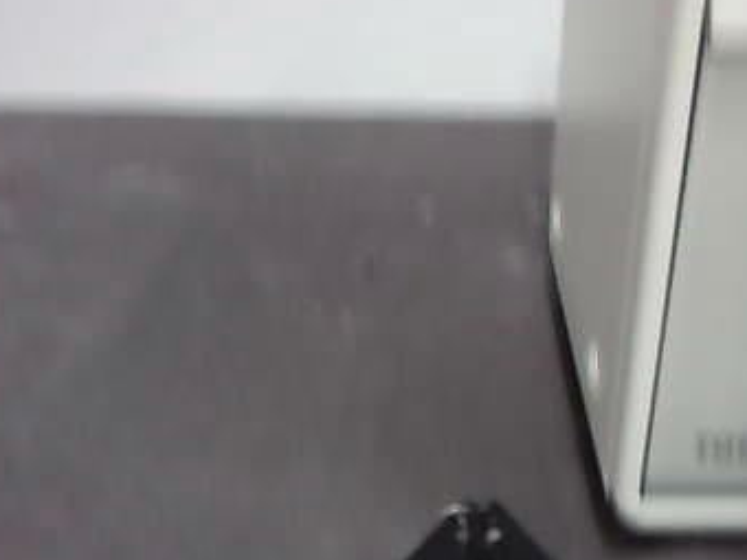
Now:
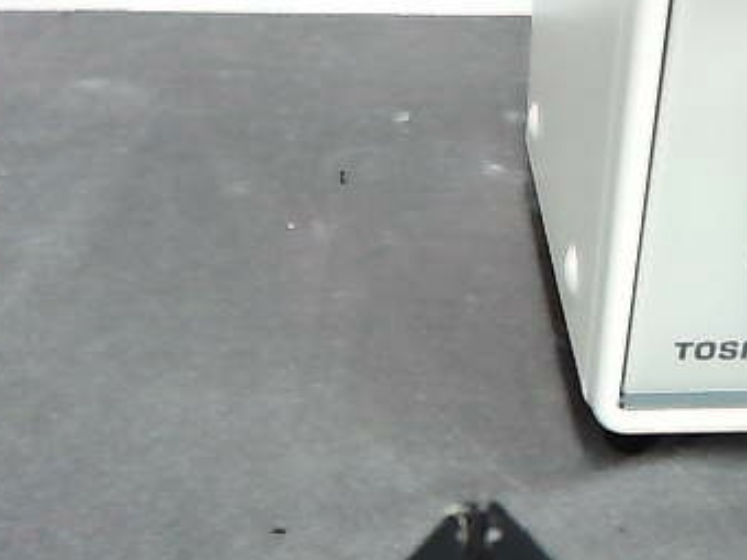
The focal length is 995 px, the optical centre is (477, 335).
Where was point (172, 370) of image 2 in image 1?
[205, 455]
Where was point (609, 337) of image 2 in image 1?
[631, 428]
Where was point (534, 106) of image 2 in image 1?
[557, 211]
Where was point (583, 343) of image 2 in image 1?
[604, 435]
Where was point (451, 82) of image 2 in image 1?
[474, 178]
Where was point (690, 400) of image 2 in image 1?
[708, 495]
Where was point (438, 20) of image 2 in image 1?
[461, 119]
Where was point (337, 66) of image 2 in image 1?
[364, 162]
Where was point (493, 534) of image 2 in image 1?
on the gripper
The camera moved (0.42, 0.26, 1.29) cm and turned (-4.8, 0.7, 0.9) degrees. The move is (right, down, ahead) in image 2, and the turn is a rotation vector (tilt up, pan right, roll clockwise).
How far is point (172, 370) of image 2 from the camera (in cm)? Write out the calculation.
Same point in image 1: (205, 455)
Lens distortion: small
With the camera's turn undone = (205, 455) rotated by (4.8, -0.7, -0.9) degrees = (195, 376)
Disparity in x = 195 − 172 = 23 px
Pixels from centre = 195 − 477 = -282 px
Depth = (focal length × move right − pixels from centre × move ahead) / disparity = (995 × 0.42 − (-282) × 1.29) / 23 = (417.9 − (-363.78)) / 23 = 781.68 / 23 = 34.0 cm
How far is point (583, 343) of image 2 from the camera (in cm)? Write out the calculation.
Same point in image 1: (604, 435)
Lens distortion: small
With the camera's turn undone = (604, 435) rotated by (4.8, -0.7, -0.9) degrees = (592, 349)
Disparity in x = 592 − 583 = 9 px, too small to triangulate
Estimated depth ≈ 30.4 cm
